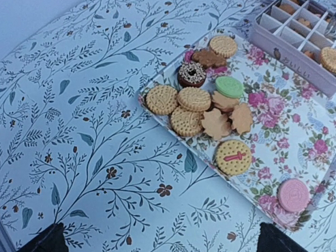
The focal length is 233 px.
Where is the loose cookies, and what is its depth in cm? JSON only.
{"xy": [193, 98], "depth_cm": 31.7}
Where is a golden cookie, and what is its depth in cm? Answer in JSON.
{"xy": [332, 61], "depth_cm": 28.2}
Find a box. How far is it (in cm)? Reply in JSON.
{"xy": [293, 63], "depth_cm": 32.7}
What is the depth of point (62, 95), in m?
0.372
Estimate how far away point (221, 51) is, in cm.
36.2
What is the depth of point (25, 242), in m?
0.267
